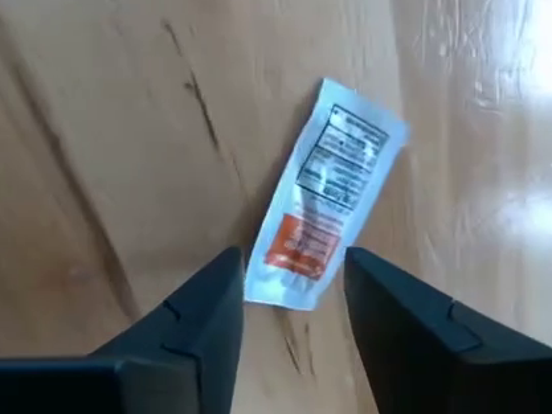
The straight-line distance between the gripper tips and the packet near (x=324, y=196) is 0.023 meters.
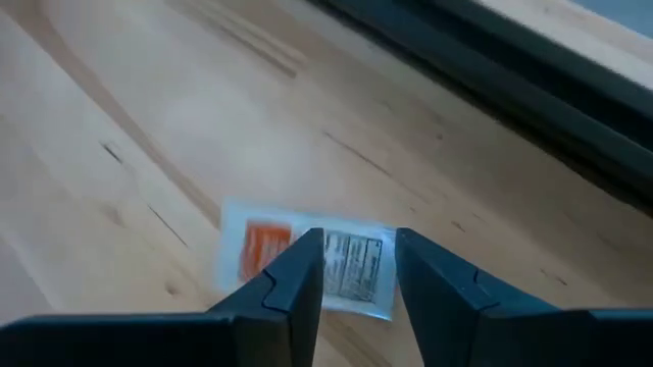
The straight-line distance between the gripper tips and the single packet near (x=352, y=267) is 0.013 meters.
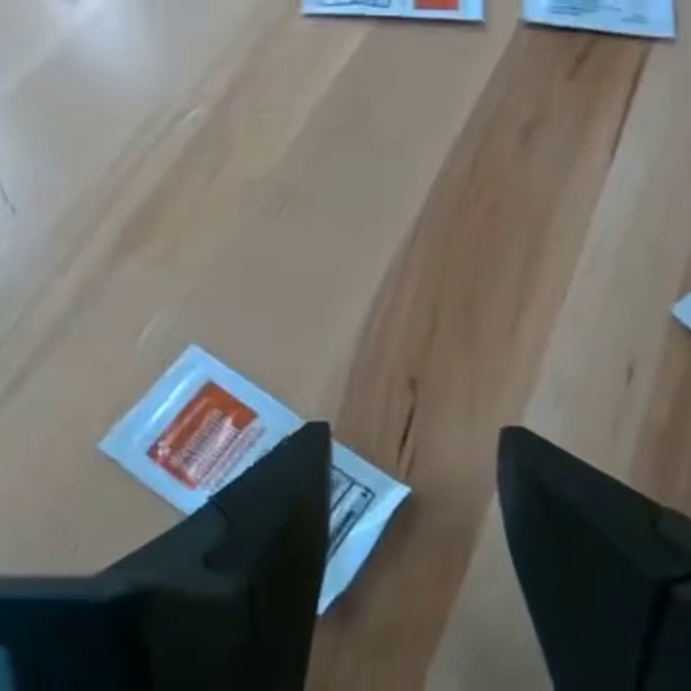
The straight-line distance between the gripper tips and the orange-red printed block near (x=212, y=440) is 0.057 meters.
